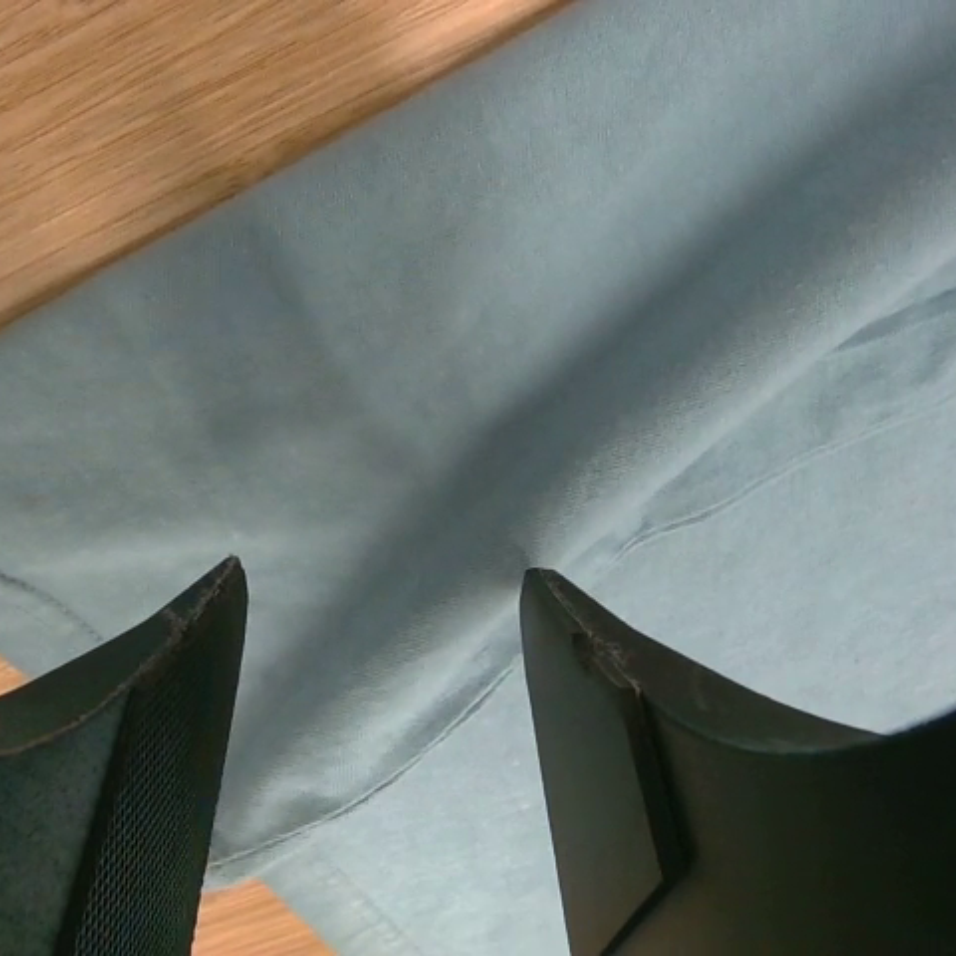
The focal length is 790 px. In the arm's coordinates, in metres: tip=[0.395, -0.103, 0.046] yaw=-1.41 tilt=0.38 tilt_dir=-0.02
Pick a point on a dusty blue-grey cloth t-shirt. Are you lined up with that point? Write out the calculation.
Dusty blue-grey cloth t-shirt: pixel (654, 313)
Where the gripper would land: (379, 492)
Error right in the image ≈ 0.057 m
Error up in the image ≈ 0.040 m
Image right, in the arm's axes = (cos(yaw), sin(yaw)) = (cos(-1.41), sin(-1.41)) = (0.160, -0.987)
Image up, in the arm's axes = (-sin(yaw), cos(yaw)) = (0.987, 0.160)
Move = error right × image right + error up × image up = 0.057 × (0.160, -0.987) + 0.040 × (0.987, 0.160) = (0.049, -0.050) m
New position = tip + move = (0.395, -0.103) + (0.049, -0.050) = (0.444, -0.153) m
Distance to move = √(0.049² + (-0.050)²) = 0.070 m
Lined up (within 0.02 m)? 0.070 ≥ 0.02, so no
